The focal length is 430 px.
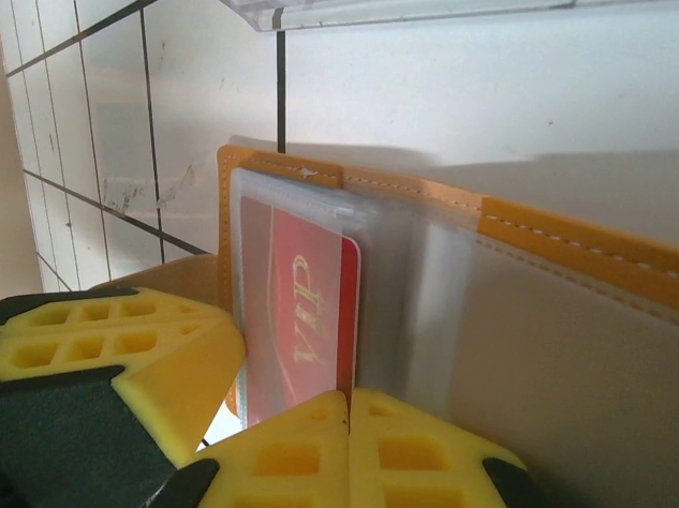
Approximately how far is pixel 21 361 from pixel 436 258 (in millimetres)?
105

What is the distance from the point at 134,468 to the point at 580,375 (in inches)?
4.23

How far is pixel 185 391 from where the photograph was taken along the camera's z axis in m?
0.11

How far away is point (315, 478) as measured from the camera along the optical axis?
0.06 meters

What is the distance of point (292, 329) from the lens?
0.349 feet

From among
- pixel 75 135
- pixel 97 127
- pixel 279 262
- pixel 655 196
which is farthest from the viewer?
pixel 75 135

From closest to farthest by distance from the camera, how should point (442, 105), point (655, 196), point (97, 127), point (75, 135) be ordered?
point (655, 196) < point (442, 105) < point (97, 127) < point (75, 135)

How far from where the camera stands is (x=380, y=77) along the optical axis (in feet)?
0.31

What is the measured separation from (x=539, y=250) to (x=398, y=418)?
0.04 meters

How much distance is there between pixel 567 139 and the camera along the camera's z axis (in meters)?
0.07

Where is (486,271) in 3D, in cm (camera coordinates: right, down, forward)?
(2.7, 0.3, 7.8)

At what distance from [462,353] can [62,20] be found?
12.45 inches

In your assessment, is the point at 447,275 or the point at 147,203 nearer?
the point at 447,275

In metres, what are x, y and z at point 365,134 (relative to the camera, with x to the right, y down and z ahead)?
(0.006, -0.028, 0.099)

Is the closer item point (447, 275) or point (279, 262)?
point (447, 275)

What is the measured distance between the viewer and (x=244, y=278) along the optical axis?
0.13 m

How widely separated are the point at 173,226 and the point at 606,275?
6.83 inches

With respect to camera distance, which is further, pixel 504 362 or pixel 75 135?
pixel 75 135

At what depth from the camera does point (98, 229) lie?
0.29 meters

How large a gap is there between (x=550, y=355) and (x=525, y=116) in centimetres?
4.1

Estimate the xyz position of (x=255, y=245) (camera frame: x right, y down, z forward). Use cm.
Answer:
(-2.3, -0.2, 11.6)

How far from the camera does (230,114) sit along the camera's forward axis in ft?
0.46

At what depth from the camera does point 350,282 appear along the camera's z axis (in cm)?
8.5
